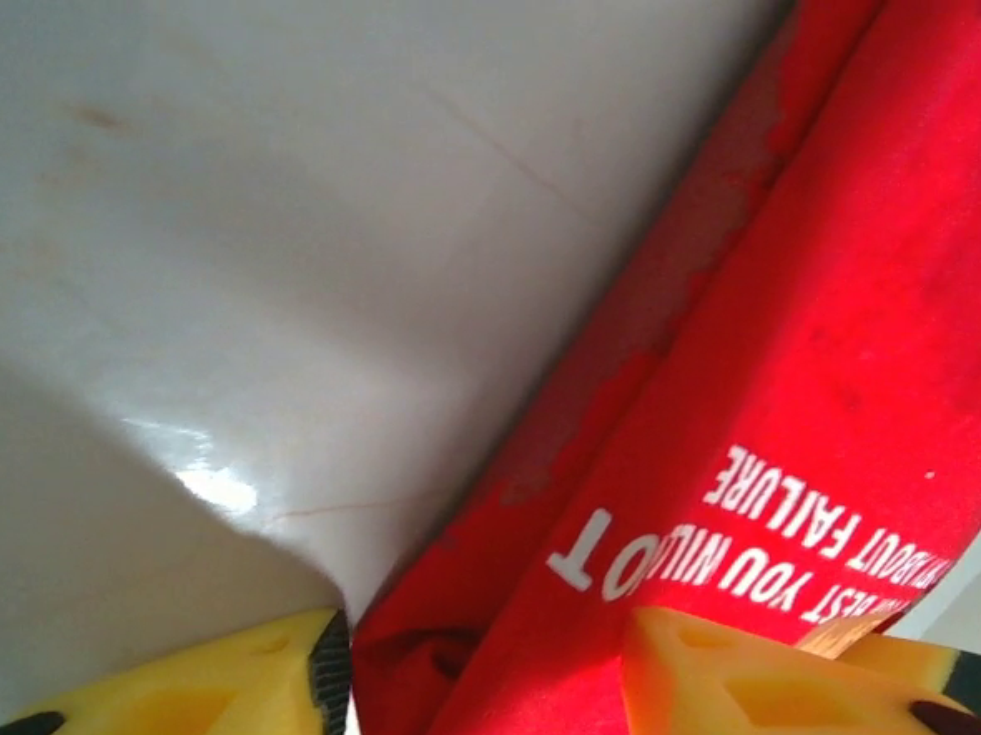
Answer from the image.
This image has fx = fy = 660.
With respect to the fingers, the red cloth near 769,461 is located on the right.
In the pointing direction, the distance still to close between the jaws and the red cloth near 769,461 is 0.02m.
